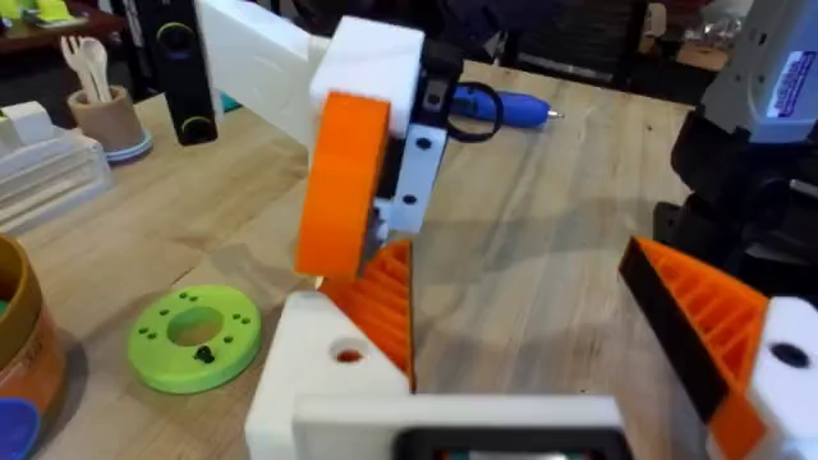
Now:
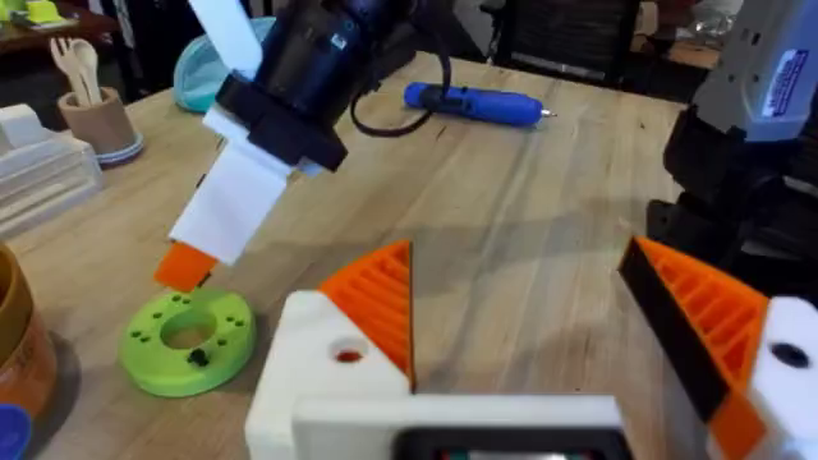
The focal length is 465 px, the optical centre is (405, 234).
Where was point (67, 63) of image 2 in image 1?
[76, 61]
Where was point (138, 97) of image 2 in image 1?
[147, 96]
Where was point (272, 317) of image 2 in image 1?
[276, 316]
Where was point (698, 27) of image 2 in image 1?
[707, 29]
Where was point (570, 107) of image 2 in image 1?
[577, 109]
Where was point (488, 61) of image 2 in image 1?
[495, 62]
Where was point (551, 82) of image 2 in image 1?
[558, 83]
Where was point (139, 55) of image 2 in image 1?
[148, 54]
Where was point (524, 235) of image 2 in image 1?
[530, 236]
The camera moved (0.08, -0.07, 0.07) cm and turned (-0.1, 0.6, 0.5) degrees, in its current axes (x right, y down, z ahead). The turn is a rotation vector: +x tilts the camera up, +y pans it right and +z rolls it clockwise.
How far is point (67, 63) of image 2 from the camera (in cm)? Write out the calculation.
Match in image 1: (76, 61)
Lens distortion: small
Without the rotation = (76, 61) rotated by (0.1, -0.6, -0.5) degrees = (67, 62)
Shift in y = 62 - 63 = -1 px, too small to triangulate
Estimated depth: about 50.5 cm
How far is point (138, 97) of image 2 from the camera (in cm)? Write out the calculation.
Match in image 1: (147, 96)
Lens distortion: small
Without the rotation = (147, 96) rotated by (0.1, -0.6, -0.5) degrees = (139, 97)
Shift in x = 139 - 138 = 1 px, too small to triangulate
Estimated depth: about 249.6 cm
